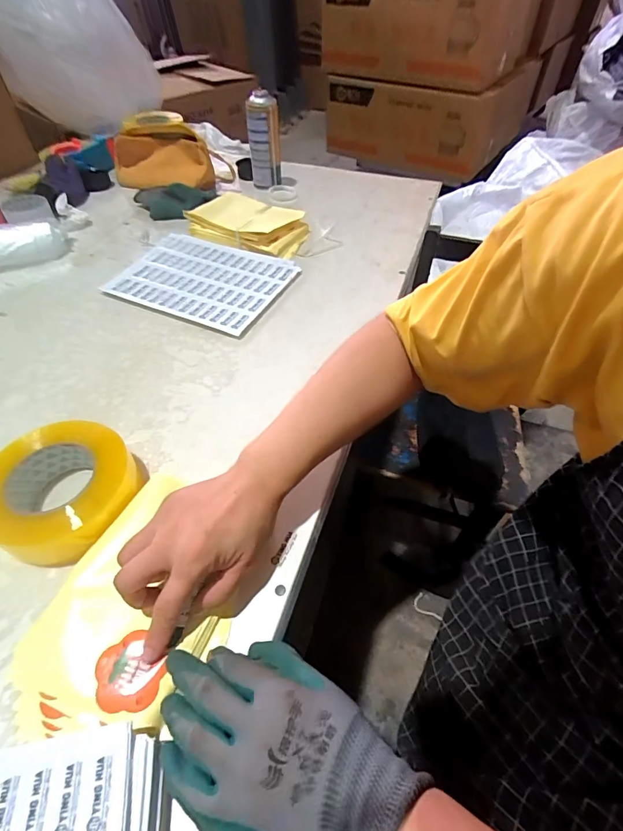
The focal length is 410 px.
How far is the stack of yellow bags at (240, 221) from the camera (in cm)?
79.5
